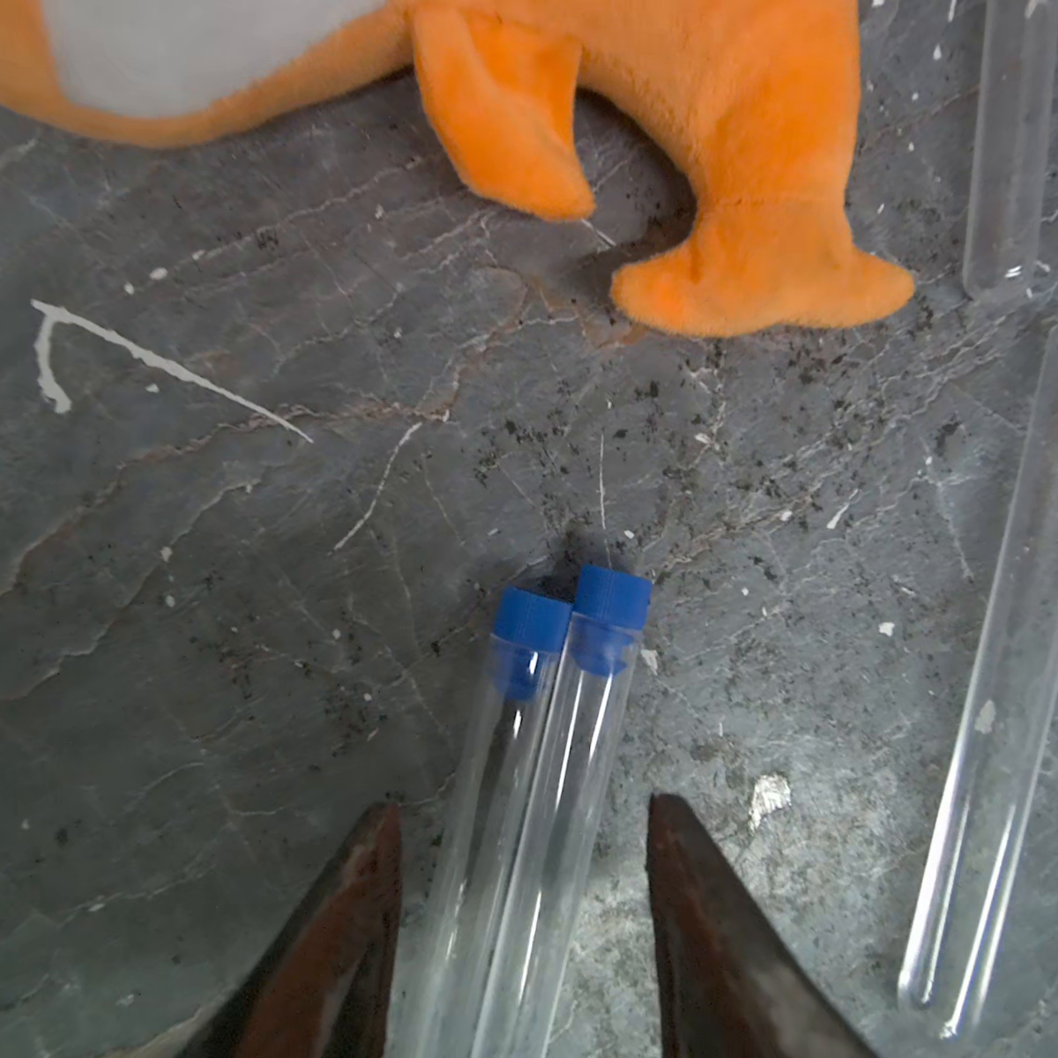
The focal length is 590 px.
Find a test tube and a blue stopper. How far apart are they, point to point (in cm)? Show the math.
Test tube: pixel (957, 912), depth ≈ 13.2 cm
Blue stopper: pixel (610, 600), depth ≈ 12.4 cm
Offset across the image ≈ 10.3 cm
Depth offset = 13.2 − 12.4 = 0.8 cm
Straight-line distance = √(offset across the image² + depth offset²) = √(10.3² + 0.8²) = 10.3 cm
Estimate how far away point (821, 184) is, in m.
0.121
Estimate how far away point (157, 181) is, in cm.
13.9
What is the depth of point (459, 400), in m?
0.138
